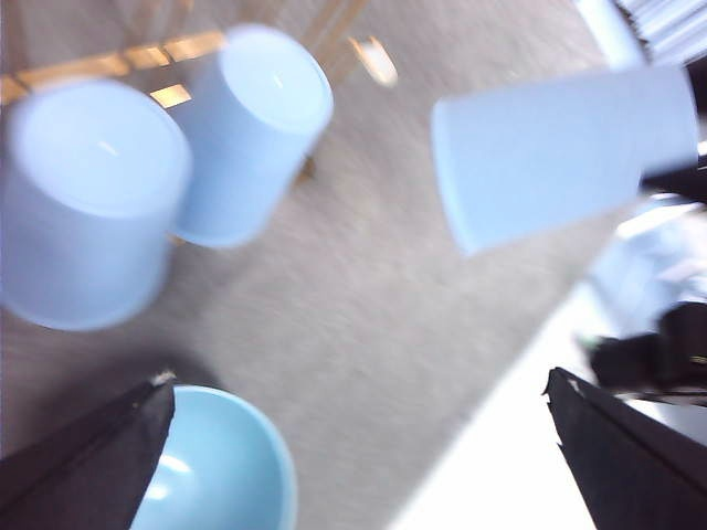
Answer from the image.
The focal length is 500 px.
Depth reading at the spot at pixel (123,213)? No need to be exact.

17cm

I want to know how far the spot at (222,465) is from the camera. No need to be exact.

29cm

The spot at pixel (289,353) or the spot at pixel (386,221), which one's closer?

the spot at pixel (289,353)

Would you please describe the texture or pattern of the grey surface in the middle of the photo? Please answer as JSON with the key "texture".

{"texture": "mottled grey"}

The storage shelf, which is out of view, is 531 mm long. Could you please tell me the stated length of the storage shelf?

The storage shelf is stated to be 531 mm long.

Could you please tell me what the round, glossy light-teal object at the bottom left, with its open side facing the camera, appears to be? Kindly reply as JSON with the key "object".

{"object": "cup or bowl"}

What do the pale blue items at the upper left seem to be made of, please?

Probably smooth plastic.

